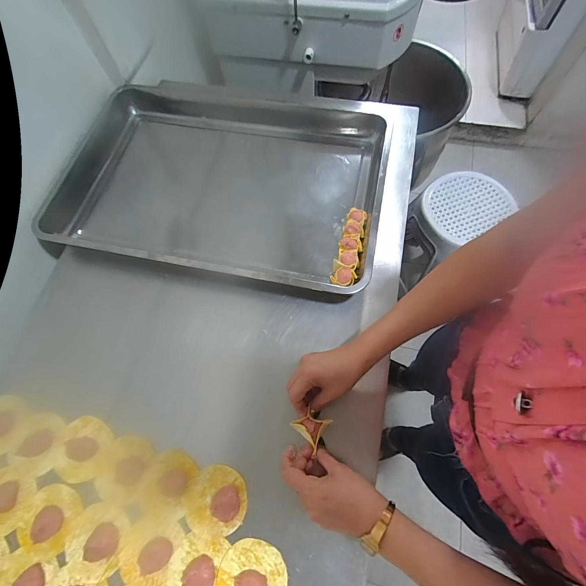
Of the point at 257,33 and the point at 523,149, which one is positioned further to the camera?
the point at 523,149

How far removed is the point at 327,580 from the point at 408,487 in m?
0.868

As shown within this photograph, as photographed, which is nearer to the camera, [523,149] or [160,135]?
[160,135]

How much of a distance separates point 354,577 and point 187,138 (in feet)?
2.677

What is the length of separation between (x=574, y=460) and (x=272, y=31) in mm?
961

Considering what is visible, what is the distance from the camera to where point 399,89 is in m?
1.121

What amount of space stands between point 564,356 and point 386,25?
2.668 ft

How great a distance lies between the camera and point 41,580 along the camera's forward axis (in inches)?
14.84

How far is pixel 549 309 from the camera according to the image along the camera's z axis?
0.188 metres

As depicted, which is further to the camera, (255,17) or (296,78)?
(296,78)

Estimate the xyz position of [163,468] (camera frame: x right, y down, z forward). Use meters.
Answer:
(-0.178, 0.241, 0.420)

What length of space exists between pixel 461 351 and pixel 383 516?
20.8 cm

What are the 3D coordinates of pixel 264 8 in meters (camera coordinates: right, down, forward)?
(-0.065, -0.654, 0.717)

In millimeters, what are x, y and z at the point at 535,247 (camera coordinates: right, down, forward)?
(245, -45, 308)

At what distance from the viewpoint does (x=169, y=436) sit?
43.8 centimetres

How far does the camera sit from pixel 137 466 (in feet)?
1.386

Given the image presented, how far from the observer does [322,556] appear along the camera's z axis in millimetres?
376

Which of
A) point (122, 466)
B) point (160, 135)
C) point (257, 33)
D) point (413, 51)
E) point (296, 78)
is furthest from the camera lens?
point (413, 51)

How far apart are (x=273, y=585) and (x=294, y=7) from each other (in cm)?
104.7

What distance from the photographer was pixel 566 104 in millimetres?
1338

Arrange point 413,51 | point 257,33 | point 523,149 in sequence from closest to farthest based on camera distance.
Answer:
point 257,33
point 413,51
point 523,149

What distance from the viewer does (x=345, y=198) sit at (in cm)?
58.1

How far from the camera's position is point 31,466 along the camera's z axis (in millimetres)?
431
